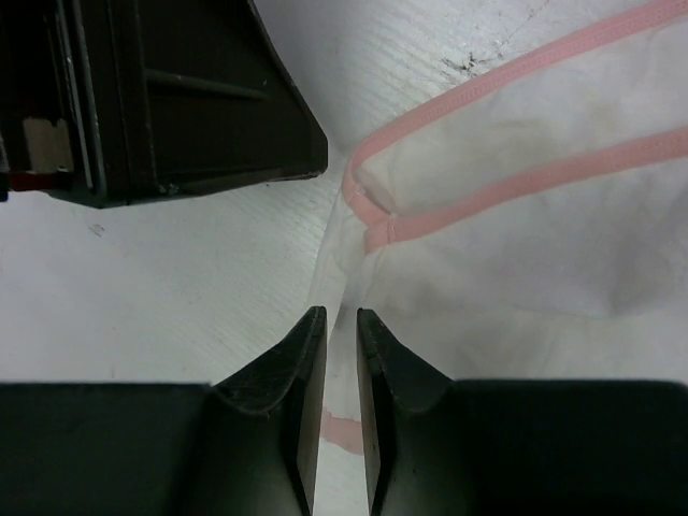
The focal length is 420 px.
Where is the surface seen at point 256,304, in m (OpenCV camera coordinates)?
(-0.040, 0.022, 0.196)

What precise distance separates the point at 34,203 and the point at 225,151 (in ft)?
0.562

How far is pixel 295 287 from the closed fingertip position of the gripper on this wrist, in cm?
4.4

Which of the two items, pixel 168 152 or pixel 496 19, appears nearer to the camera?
pixel 168 152

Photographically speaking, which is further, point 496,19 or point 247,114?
point 496,19

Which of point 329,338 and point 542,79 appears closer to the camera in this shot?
point 542,79

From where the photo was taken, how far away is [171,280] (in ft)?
0.679

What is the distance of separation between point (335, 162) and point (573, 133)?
0.283 feet

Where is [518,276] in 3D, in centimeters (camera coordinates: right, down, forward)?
(6.7, 0.8, 16.0)

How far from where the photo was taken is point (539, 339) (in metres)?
0.164

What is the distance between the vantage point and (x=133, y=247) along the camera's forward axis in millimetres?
209

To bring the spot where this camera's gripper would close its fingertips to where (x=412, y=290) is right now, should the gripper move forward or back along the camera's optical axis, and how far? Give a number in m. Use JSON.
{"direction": "forward", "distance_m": 0.024}

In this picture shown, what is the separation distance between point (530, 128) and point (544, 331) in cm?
7.6

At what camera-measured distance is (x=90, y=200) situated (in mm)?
82

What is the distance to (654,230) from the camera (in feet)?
0.473

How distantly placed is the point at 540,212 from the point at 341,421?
0.125m

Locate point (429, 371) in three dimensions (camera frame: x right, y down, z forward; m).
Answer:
(0.018, 0.024, 0.088)

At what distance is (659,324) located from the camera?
150 millimetres

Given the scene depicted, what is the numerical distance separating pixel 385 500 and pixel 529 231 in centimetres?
11.6

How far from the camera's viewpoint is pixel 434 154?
0.159 metres

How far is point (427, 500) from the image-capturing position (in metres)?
0.048

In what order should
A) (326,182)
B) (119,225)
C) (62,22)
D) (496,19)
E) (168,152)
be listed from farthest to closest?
1. (119,225)
2. (326,182)
3. (496,19)
4. (168,152)
5. (62,22)

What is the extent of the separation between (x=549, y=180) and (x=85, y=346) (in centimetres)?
24.6

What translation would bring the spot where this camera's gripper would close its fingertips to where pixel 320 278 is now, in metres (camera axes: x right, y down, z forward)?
(-0.006, -0.009, 0.035)

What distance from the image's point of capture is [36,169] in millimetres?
75

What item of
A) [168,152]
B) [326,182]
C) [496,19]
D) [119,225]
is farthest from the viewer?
[119,225]

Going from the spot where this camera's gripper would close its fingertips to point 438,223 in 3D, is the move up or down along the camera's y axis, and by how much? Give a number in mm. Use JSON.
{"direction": "up", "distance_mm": 32}
